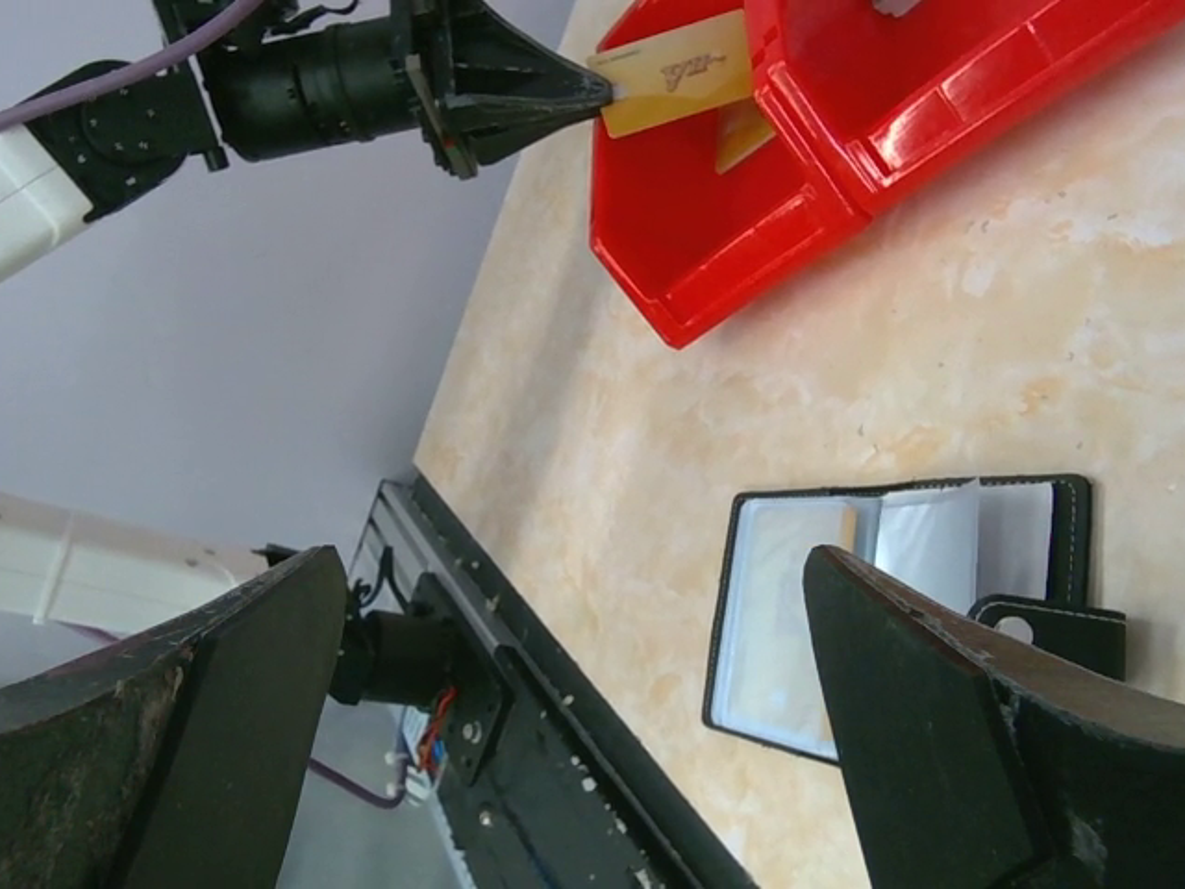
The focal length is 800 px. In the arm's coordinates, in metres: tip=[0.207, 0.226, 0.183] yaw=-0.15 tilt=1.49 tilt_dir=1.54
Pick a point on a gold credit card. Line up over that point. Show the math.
Gold credit card: at (678, 73)
Spot straight below the gripper: (1062, 696)
Offset right in the picture ≈ -0.055 m
Offset up in the picture ≈ 0.308 m
Picture right, in the arm's axes = (cos(yaw), sin(yaw)) = (cos(-0.15), sin(-0.15)) = (0.989, -0.149)
Picture up, in the arm's axes = (-sin(yaw), cos(yaw)) = (0.149, 0.989)
Move = offset right × picture right + offset up × picture up = -0.055 × (0.989, -0.149) + 0.308 × (0.149, 0.989) = (-0.009, 0.313) m
New position = tip + move = (0.207, 0.226) + (-0.009, 0.313) = (0.198, 0.539) m
Distance to move = √((-0.009)² + 0.313²) = 0.313 m
Lined up already (within 0.02 m)? 0.313 ≥ 0.02, so no
